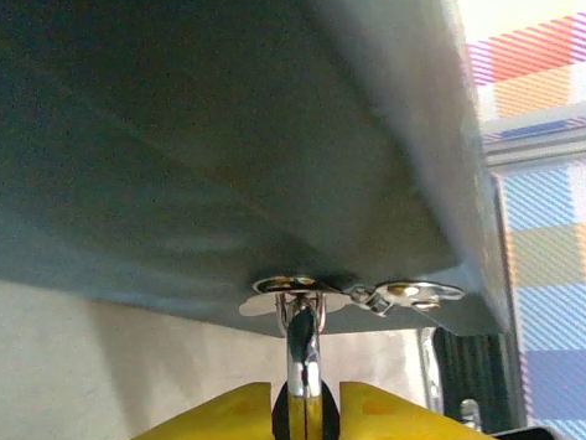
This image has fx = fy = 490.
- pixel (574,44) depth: 53.9 centimeters
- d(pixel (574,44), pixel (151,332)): 59.3 centimeters
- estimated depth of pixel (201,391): 13.0 centimeters
